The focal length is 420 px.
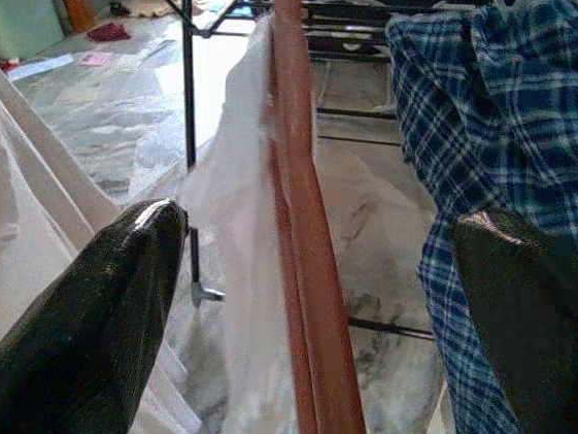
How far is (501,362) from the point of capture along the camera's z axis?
84 mm

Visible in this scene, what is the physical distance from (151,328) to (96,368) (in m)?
0.020

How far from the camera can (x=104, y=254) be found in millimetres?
70

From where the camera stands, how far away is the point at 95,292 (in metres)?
0.062

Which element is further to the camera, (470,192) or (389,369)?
(389,369)

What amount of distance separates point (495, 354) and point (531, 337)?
1.3 cm

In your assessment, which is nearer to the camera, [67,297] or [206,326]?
[67,297]

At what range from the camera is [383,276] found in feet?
3.177

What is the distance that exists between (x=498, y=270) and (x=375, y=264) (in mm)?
923

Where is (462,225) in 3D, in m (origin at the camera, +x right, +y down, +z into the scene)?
(0.041, 0.002, 0.100)

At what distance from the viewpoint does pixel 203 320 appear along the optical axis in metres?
0.885

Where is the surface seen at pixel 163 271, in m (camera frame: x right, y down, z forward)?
(-0.026, 0.011, 0.086)

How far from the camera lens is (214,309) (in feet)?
2.948

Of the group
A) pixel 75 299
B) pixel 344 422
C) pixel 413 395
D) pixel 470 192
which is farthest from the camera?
pixel 413 395

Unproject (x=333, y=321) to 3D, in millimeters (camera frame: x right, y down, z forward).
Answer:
(10, 24, 96)

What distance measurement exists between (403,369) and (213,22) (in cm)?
75.1

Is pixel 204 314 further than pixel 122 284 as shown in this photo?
Yes

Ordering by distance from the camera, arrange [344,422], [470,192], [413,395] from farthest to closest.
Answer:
[413,395] > [470,192] > [344,422]

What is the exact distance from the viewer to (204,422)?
76.7cm

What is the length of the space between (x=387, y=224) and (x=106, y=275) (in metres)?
1.039

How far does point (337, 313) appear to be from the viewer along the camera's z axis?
0.318ft

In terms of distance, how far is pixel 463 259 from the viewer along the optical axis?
0.331ft

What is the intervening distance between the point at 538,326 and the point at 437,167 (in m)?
0.238
